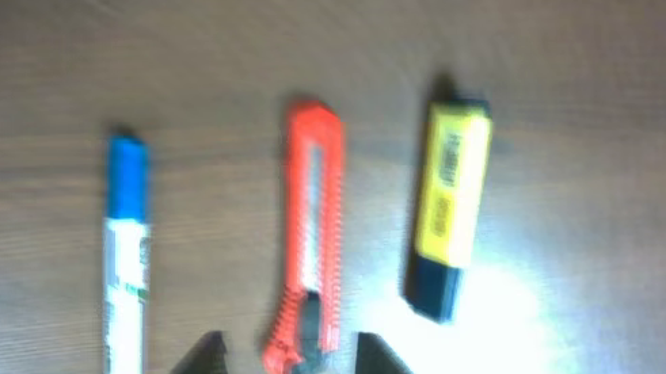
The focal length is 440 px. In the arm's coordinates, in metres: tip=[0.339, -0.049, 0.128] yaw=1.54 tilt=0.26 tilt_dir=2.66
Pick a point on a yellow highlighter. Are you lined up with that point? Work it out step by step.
Yellow highlighter: pixel (461, 125)
Spot straight below the gripper: (263, 208)
Error right in the image ≈ 0.093 m
Error up in the image ≈ 0.044 m
Image right, in the arm's axes = (cos(yaw), sin(yaw)) = (cos(1.54), sin(1.54)) = (0.031, 1.000)
Image up, in the arm's axes = (-sin(yaw), cos(yaw)) = (-1.000, 0.031)
Move = error right × image right + error up × image up = 0.093 × (0.031, 1.000) + 0.044 × (-1.000, 0.031) = (-0.041, 0.094) m
Goal = tip + move = (0.339, -0.049) + (-0.041, 0.094) = (0.298, 0.045) m
Length of the move = √((-0.041)² + 0.094²) = 0.103 m
Lined up (within 0.02 m)? 0.103 ≥ 0.02, so no
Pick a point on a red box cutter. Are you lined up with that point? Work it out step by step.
Red box cutter: pixel (304, 339)
Spot straight below the gripper: (263, 208)
Error right in the image ≈ 0.020 m
Error up in the image ≈ -0.068 m
Image right, in the arm's axes = (cos(yaw), sin(yaw)) = (cos(1.54), sin(1.54)) = (0.031, 1.000)
Image up, in the arm's axes = (-sin(yaw), cos(yaw)) = (-1.000, 0.031)
Move = error right × image right + error up × image up = 0.020 × (0.031, 1.000) + (-0.068) × (-1.000, 0.031) = (0.069, 0.018) m
Goal = tip + move = (0.339, -0.049) + (0.069, 0.018) = (0.408, -0.031) m
Length of the move = √(0.069² + 0.018²) = 0.071 m
Lined up (within 0.02 m)? 0.071 ≥ 0.02, so no
